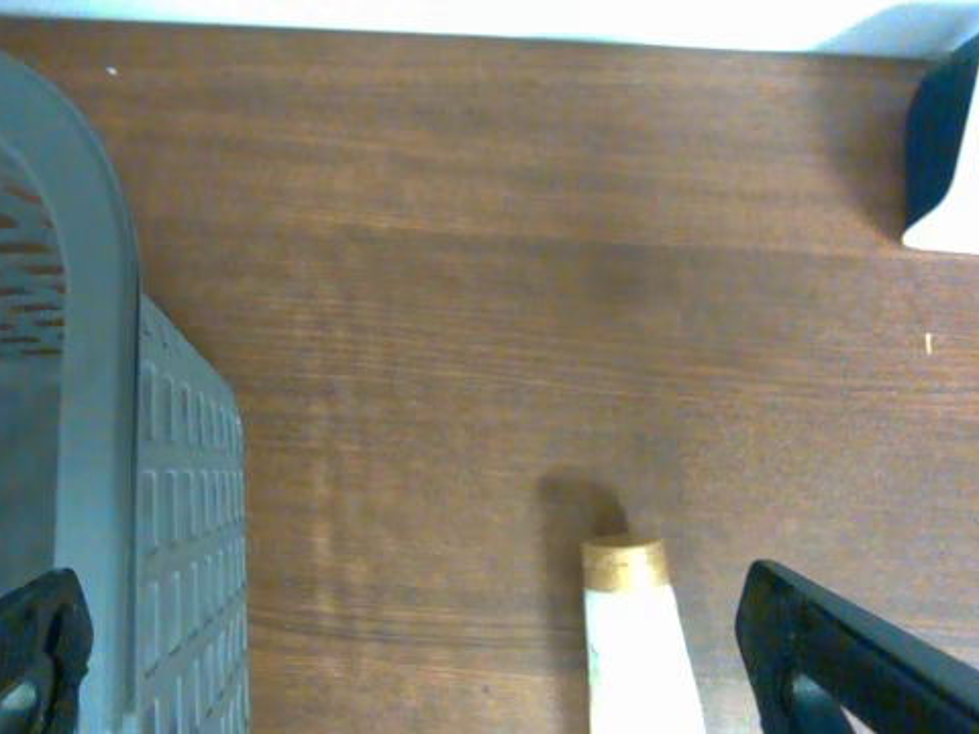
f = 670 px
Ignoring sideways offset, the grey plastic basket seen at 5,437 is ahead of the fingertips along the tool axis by 29.4 cm.
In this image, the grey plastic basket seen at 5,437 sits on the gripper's left.
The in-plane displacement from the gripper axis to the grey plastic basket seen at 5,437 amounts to 27.0 cm left and 15.7 cm down.
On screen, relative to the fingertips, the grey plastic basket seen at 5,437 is higher.
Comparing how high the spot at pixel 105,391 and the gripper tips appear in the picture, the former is higher.
